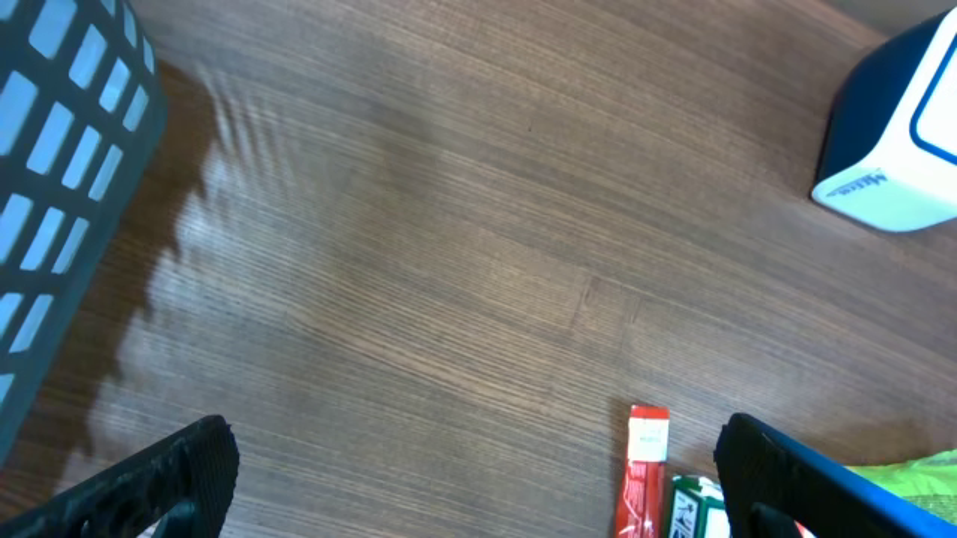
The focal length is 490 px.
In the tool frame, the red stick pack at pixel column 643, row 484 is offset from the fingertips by 10 centimeters to the right, 18 centimeters down and 14 centimeters forward.
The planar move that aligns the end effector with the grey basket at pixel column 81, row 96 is 16 centimeters to the left and 5 centimeters up.
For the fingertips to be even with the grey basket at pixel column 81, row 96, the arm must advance 13 centimeters.
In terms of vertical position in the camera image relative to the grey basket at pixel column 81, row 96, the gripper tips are further down.
